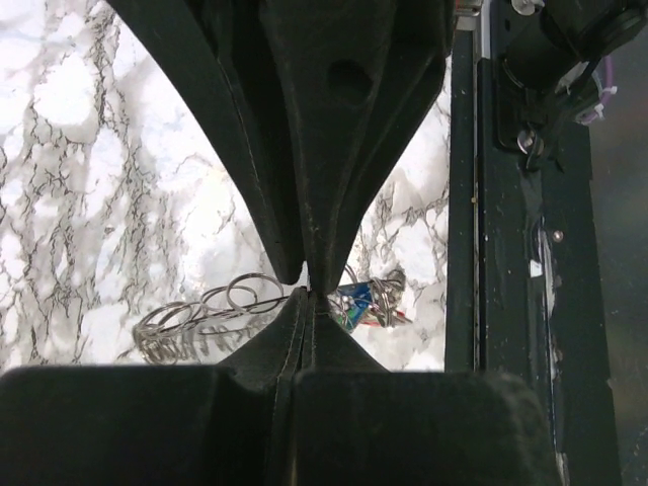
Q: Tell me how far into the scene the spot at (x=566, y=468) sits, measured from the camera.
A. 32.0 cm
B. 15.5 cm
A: A
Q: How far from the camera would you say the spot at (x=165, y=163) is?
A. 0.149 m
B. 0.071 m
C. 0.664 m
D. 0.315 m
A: D
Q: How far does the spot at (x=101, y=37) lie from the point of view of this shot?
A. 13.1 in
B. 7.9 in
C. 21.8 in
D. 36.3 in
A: A
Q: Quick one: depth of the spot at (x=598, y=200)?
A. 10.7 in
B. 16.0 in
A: B
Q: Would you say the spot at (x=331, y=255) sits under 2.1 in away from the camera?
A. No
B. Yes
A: A
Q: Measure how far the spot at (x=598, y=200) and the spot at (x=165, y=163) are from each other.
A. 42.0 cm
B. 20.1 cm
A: A
